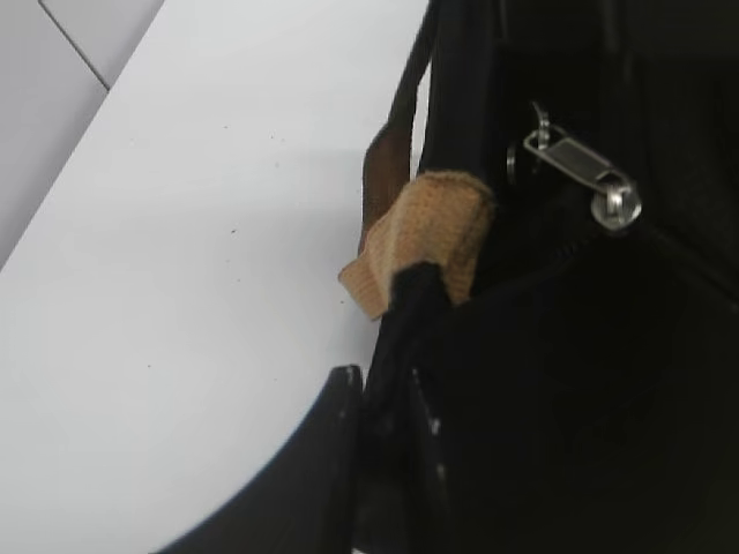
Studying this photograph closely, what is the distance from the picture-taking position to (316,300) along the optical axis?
35.8 cm

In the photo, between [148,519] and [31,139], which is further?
[31,139]

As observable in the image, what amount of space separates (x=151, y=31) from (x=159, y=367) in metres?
0.40

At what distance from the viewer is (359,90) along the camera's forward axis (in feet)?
1.53

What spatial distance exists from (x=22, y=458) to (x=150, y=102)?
12.75 inches

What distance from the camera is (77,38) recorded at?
21.64 inches

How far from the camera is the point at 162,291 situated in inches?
15.59

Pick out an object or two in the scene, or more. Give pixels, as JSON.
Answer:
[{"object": "tan strap", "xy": [427, 237]}]

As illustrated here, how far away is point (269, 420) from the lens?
31.9 centimetres

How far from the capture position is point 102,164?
1.625 ft

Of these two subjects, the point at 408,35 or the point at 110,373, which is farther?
the point at 408,35

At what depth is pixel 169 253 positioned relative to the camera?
416mm

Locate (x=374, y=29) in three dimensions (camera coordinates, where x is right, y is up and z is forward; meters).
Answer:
(0.004, 0.203, 0.506)

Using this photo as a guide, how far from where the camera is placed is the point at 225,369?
1.134ft

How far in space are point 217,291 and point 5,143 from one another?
0.25 meters

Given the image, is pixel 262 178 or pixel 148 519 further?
pixel 262 178

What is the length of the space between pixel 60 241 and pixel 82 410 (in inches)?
6.25

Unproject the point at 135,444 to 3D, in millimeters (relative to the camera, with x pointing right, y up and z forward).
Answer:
(-135, -108, 330)
